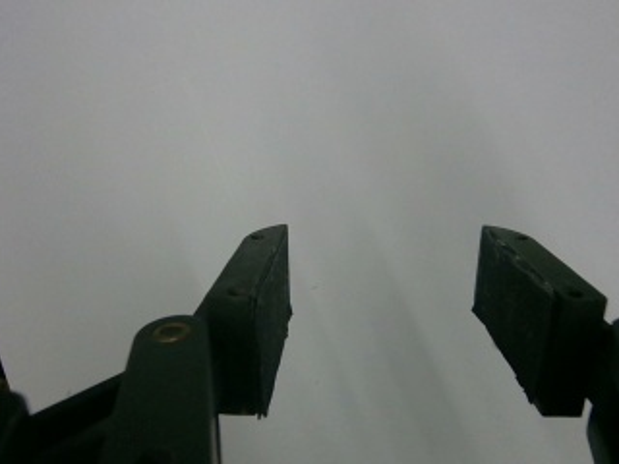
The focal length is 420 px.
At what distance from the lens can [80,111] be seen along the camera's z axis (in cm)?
21.2

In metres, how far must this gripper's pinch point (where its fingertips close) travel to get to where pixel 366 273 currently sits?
0.082

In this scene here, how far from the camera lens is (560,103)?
8.05 inches

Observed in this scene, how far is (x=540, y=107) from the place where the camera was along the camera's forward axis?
204 mm

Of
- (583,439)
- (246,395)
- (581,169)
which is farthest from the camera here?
(581,169)

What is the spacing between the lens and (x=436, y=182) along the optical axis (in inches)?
7.83

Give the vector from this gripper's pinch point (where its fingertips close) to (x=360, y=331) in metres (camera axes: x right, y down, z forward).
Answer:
(0.004, 0.036, 0.077)

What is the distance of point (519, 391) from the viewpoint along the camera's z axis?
7.11 inches

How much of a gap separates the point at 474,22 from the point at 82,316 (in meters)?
0.240

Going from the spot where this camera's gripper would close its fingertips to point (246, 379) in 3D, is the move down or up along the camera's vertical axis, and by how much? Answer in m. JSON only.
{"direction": "down", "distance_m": 0.018}

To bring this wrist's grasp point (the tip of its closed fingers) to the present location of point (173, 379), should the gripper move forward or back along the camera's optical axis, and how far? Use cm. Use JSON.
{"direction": "back", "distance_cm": 5.1}

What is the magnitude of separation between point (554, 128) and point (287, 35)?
144mm

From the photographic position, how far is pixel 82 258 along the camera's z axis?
0.656ft

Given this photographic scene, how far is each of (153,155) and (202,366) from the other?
165 mm

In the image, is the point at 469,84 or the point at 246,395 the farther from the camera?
the point at 469,84

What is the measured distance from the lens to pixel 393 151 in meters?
0.202

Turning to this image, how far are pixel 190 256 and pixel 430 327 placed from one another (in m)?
0.114

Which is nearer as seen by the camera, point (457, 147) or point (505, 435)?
point (505, 435)

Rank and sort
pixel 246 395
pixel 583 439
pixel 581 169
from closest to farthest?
pixel 246 395, pixel 583 439, pixel 581 169

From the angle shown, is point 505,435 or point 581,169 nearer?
point 505,435

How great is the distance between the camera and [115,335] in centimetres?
19.3

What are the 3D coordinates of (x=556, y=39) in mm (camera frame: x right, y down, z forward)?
(131, -103, 211)

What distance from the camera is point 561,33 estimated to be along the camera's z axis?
0.696 ft

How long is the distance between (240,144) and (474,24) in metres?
0.138

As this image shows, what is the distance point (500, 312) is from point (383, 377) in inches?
4.23

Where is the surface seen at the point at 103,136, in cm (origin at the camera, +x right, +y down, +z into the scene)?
(-9.8, -4.6, 20.9)

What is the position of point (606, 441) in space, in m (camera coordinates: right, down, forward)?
(0.047, 0.033, 0.062)
